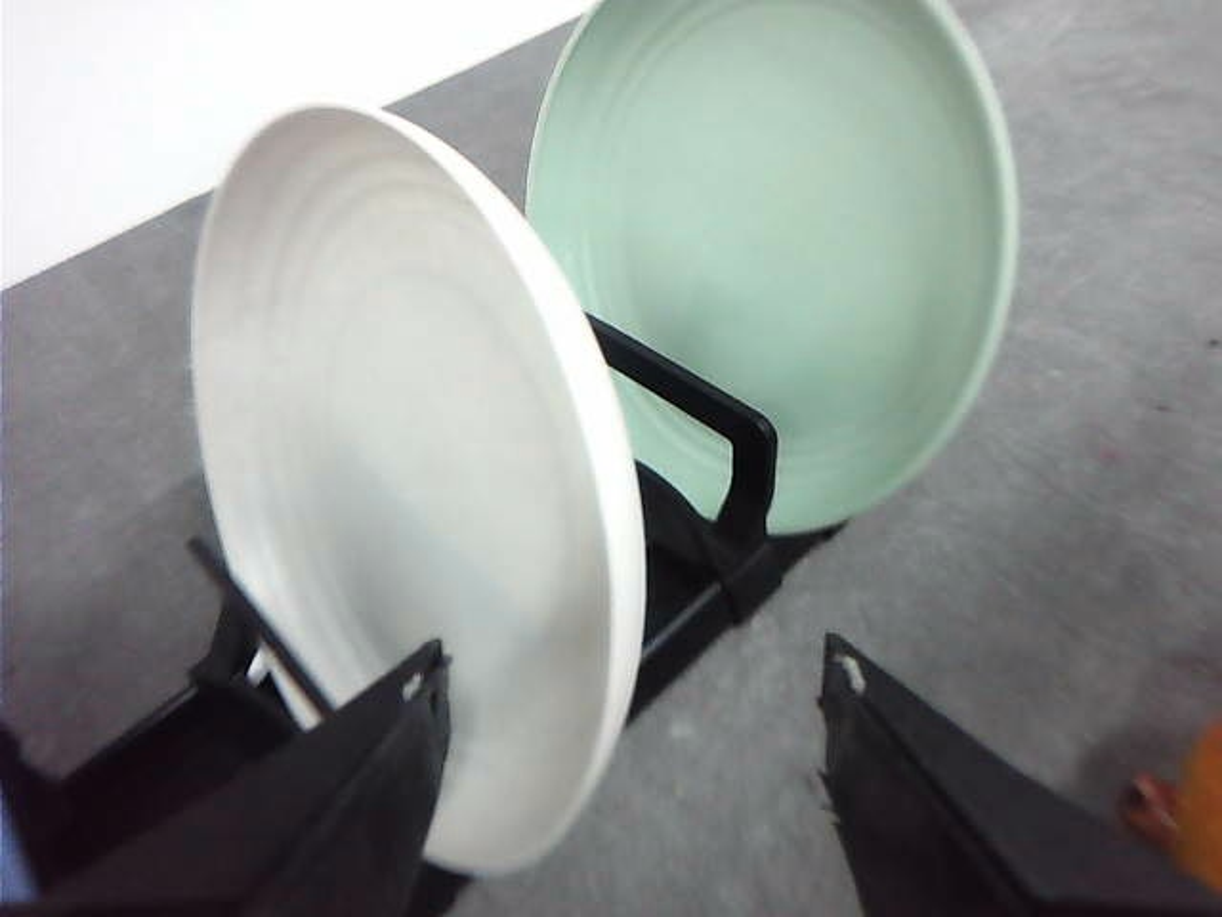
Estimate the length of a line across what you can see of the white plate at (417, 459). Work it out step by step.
Real size: about 19.6 cm
Opposite edges: (318, 107), (528, 862)
Size in pixels = sqrt((528 - 318)^2 + (862 - 107)^2) = 784 px
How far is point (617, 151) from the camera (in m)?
0.349
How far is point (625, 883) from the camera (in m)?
0.263
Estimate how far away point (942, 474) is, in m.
0.358
